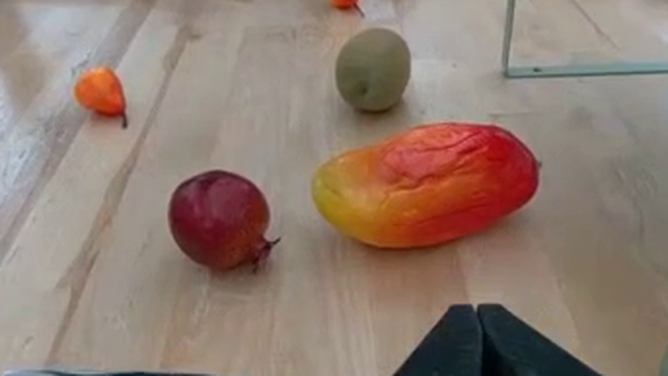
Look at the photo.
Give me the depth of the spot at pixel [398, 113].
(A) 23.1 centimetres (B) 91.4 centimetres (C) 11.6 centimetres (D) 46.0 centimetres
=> D
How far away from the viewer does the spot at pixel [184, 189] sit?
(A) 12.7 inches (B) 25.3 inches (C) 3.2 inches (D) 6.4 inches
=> A
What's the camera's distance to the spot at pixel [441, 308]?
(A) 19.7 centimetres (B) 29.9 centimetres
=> B
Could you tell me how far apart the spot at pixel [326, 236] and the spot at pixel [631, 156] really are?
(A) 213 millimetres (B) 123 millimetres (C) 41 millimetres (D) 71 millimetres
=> A
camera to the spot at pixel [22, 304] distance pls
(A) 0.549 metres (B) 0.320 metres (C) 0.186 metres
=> B
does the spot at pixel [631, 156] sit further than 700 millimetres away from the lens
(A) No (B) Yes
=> A
